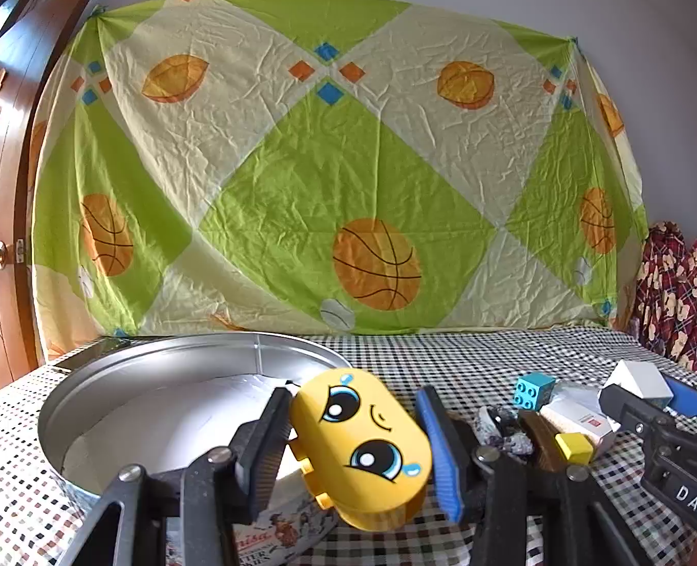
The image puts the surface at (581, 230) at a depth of 558 mm.
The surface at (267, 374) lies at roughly 339 mm from the camera.
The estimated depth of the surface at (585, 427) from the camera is 191 mm.
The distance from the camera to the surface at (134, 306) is 478 mm.
